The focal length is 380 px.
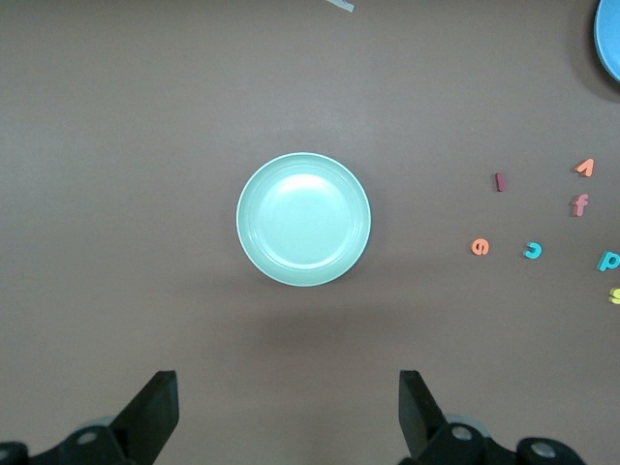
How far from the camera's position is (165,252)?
59.0 cm

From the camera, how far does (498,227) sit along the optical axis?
0.57 metres

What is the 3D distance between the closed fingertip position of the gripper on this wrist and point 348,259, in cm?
40.7

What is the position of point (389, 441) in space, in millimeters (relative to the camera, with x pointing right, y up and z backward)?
(127, -339, -618)

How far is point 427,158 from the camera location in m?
0.56

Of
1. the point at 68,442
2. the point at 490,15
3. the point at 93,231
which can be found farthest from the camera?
the point at 93,231

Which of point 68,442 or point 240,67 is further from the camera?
point 240,67

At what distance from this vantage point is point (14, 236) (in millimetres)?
594

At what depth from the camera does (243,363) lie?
23.94 inches

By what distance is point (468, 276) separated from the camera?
583mm

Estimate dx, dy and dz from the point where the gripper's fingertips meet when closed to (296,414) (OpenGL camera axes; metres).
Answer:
(-0.016, -0.231, -0.453)

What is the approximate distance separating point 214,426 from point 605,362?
64.3 centimetres

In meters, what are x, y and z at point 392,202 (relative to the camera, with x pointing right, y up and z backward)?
(0.122, 0.051, -0.573)

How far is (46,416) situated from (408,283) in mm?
645

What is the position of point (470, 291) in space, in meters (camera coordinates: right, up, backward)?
(0.246, -0.085, -0.585)

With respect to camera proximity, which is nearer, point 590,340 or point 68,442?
point 68,442

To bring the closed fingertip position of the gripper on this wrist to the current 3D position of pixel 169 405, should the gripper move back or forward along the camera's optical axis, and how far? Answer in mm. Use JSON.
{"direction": "back", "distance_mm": 22}

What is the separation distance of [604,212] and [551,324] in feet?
0.62

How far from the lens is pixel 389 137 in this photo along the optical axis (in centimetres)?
56.1

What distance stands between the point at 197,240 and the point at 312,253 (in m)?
0.18

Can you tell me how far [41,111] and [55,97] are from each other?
32mm

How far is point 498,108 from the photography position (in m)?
0.55

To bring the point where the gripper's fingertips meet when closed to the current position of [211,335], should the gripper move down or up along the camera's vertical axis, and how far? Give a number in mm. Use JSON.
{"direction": "down", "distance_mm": 97}

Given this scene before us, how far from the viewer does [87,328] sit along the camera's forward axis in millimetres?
609

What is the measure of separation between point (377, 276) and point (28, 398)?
61.7 centimetres

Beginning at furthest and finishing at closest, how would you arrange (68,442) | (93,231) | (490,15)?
(93,231) → (490,15) → (68,442)
